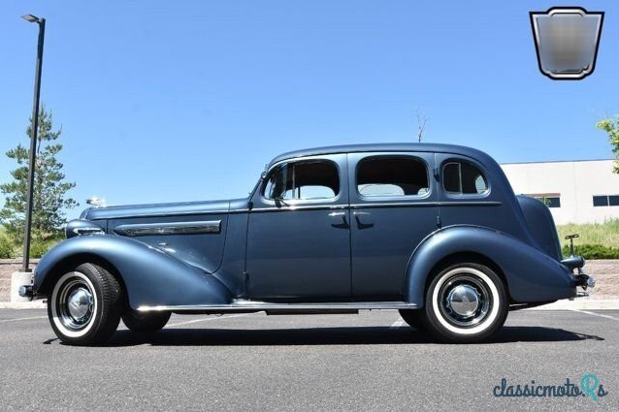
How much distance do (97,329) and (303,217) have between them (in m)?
2.29

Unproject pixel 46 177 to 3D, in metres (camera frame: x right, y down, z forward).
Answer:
(-16.76, -1.79, 38.78)

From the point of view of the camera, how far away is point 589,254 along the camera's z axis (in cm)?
1811

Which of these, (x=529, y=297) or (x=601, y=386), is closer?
(x=601, y=386)

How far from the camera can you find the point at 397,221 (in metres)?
5.92

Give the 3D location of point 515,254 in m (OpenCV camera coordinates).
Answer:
(1.96, 0.46, 5.79)

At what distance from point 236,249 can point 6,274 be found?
52.3 ft

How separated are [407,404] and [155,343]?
357 cm

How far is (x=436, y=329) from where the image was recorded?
570 centimetres

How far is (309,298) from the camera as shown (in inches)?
236

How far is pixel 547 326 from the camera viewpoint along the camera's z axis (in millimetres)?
7751

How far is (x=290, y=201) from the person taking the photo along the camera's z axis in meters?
6.14

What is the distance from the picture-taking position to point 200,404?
3.41 m

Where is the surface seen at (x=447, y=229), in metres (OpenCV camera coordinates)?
(1.33, 0.22, 5.87)

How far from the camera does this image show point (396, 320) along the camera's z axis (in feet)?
30.9

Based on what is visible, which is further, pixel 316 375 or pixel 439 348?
pixel 439 348

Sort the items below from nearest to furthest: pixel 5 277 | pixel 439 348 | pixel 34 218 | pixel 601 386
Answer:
pixel 601 386 → pixel 439 348 → pixel 5 277 → pixel 34 218

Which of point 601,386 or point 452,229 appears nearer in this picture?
point 601,386

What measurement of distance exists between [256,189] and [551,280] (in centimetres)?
303

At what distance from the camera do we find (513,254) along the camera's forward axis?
5.78 meters

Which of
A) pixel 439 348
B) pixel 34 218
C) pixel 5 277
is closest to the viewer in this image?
pixel 439 348

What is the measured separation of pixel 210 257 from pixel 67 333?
1.59m

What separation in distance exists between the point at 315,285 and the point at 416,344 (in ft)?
3.65
